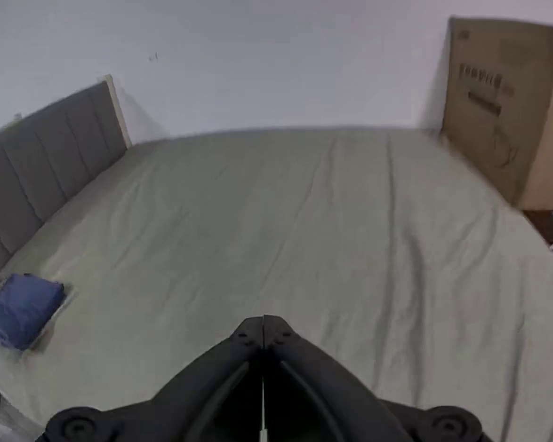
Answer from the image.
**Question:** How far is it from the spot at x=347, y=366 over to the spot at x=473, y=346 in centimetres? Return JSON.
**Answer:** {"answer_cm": 20.8}

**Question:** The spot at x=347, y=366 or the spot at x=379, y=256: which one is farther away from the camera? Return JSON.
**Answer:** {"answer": "spot at x=379, y=256"}

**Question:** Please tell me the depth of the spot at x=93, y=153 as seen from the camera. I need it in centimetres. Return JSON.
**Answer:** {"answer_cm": 93.4}

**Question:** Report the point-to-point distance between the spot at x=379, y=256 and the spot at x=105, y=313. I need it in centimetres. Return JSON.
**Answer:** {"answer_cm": 53.4}

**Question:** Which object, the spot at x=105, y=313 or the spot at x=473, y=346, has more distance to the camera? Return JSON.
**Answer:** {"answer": "spot at x=105, y=313"}

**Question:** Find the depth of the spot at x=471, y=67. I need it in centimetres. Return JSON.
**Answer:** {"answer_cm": 67.9}

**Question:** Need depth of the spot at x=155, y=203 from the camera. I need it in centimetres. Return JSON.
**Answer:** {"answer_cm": 70.7}

